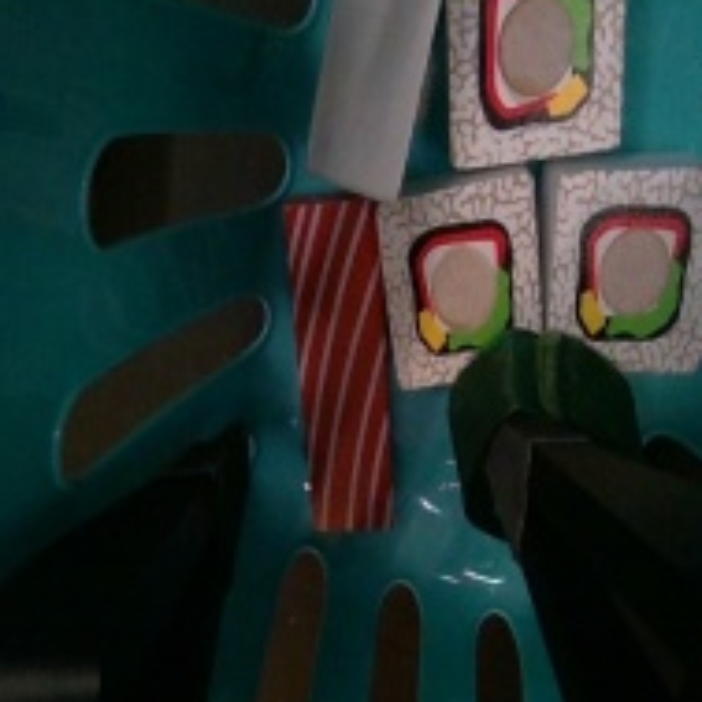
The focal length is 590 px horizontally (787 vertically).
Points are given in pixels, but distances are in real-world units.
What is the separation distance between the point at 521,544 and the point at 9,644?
0.098 metres

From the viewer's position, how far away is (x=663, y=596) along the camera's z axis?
0.259 feet

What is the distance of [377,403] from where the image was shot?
16.3 centimetres

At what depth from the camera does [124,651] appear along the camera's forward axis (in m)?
0.074

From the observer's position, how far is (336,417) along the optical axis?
0.165 metres

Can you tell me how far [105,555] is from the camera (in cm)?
8.5

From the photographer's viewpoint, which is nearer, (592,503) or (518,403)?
(592,503)

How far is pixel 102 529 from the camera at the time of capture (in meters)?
0.092

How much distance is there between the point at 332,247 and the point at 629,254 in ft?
0.239

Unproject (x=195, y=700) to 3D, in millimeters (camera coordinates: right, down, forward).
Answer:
(-29, 48, 105)

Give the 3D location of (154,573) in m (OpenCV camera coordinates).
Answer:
(-0.029, 0.025, 0.084)

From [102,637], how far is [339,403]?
0.326ft

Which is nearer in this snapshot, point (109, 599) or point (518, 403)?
point (109, 599)

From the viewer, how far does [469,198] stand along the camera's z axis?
14.2 centimetres

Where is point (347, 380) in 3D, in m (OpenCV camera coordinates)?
(-0.001, 0.006, 0.162)

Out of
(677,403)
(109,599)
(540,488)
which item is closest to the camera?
(109,599)

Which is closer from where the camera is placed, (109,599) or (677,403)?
(109,599)

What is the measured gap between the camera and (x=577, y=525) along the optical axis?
0.101 metres

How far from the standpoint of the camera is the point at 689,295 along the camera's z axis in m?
0.142

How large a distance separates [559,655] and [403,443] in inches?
2.94

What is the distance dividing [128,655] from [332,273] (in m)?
0.095

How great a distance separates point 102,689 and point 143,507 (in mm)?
33

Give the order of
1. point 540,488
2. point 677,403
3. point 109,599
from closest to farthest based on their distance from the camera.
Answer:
point 109,599
point 540,488
point 677,403
